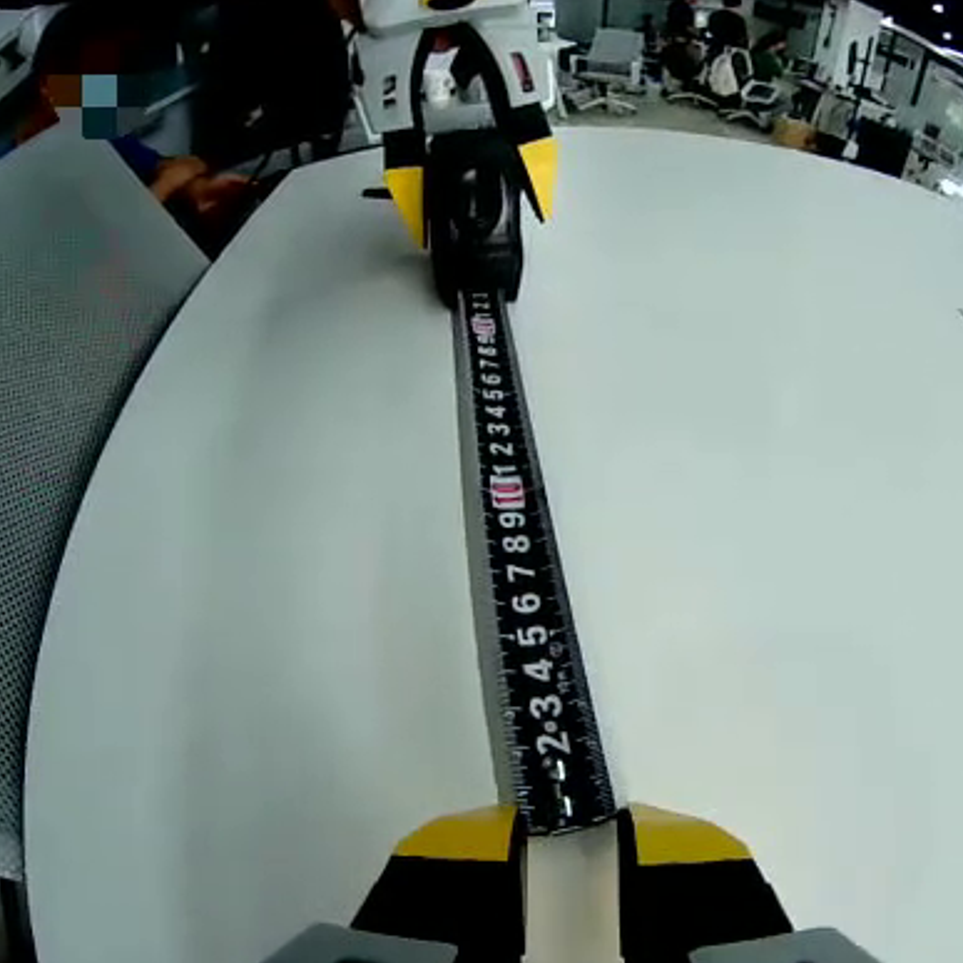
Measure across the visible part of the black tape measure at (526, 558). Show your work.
True size ≈ 2.5 cm
Opposite edges: (473, 571), (556, 552)
Size in pixels = √((556 − 473)² + (571 − 552)²) = 85 px
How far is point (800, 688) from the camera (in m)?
0.147
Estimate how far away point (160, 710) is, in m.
0.136
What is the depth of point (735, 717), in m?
0.143
